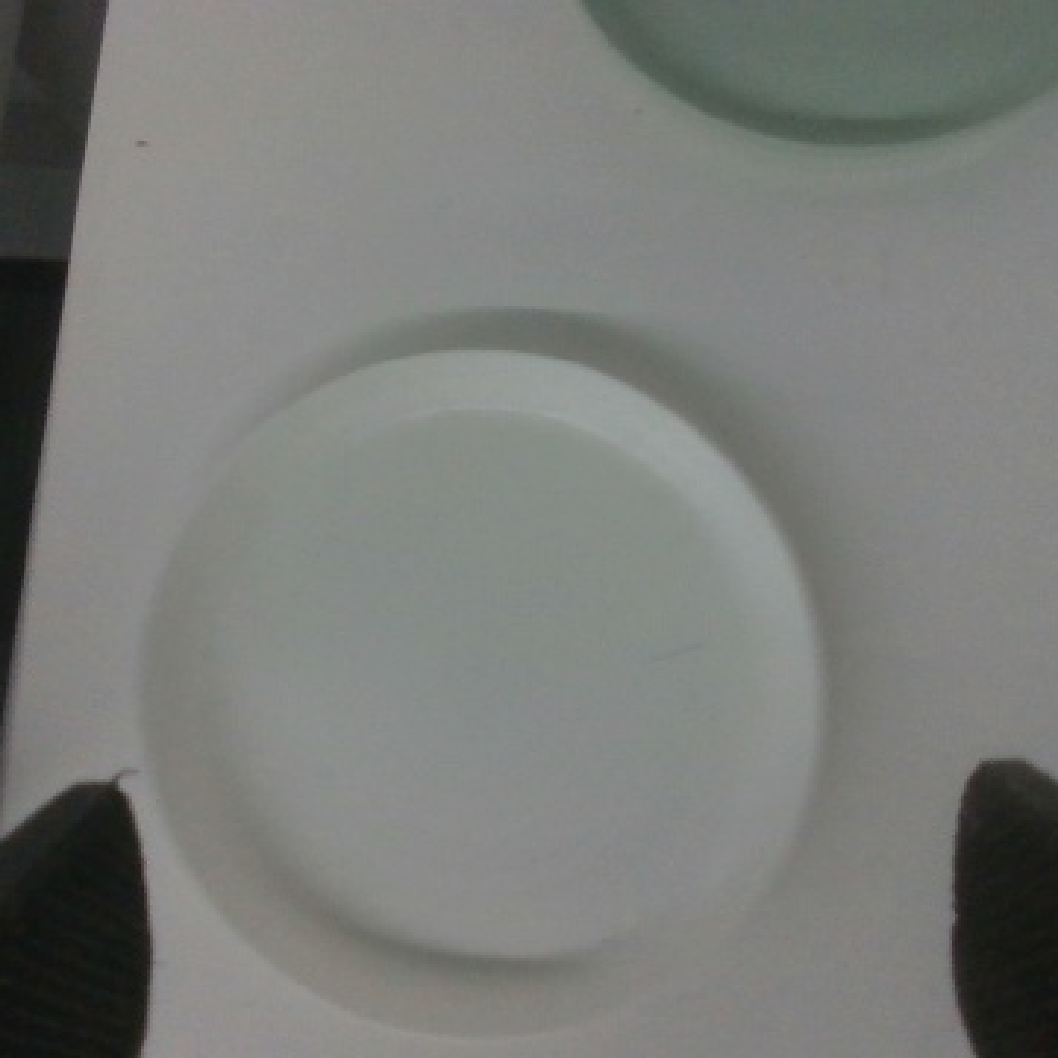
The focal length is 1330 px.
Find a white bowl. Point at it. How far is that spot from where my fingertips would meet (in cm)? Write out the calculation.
Where the fingertips would meet: pixel (551, 876), depth ≈ 11.9 cm
White bowl: pixel (486, 692), depth ≈ 37.3 cm
Forward = object depth - fingertip depth = 37.3 - 11.9 = 25.4 cm
Right of the fingertips ≈ -1.0 cm
Down from the fingertips ≈ 1.4 cm
Straight-line distance = √(forward² + right² + down²) = √(25.4² + (-1.0)² + 1.4²) = 25.5 cm
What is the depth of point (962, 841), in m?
0.117
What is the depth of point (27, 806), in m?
0.376
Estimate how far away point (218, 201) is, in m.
0.417
